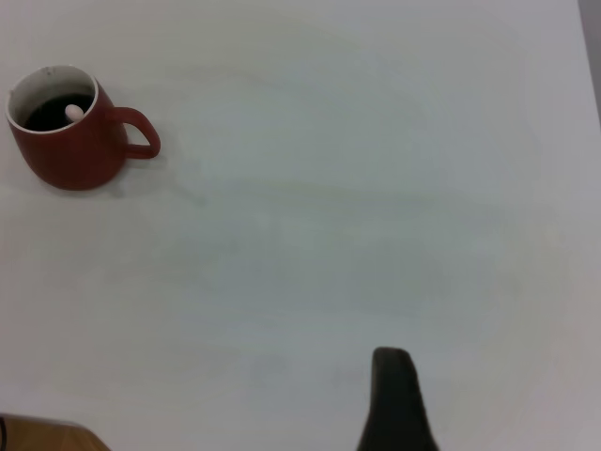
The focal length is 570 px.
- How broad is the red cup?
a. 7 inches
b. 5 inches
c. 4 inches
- c
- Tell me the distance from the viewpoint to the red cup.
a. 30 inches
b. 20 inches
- b
